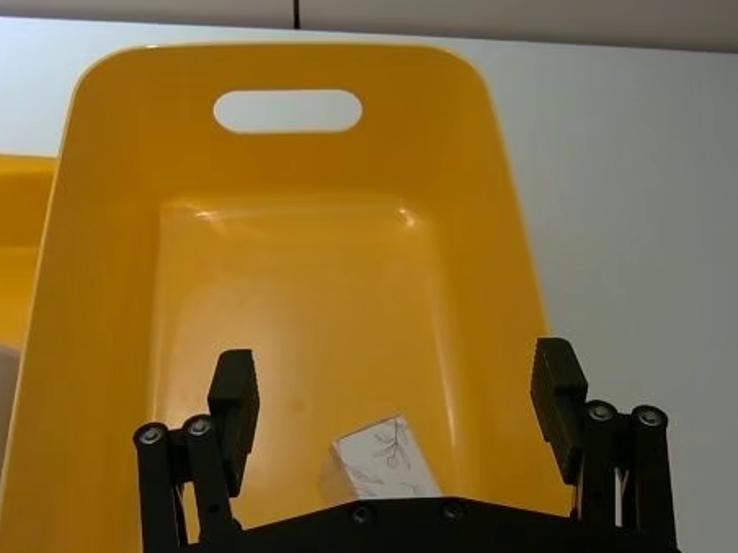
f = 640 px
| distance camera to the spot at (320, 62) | 327mm |
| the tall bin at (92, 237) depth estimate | 311mm |
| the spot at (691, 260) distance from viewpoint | 431mm |
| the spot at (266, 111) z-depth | 477mm |
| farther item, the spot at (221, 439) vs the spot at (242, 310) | The spot at (242, 310) |
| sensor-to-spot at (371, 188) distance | 411mm |
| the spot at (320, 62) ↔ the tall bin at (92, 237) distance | 142mm |
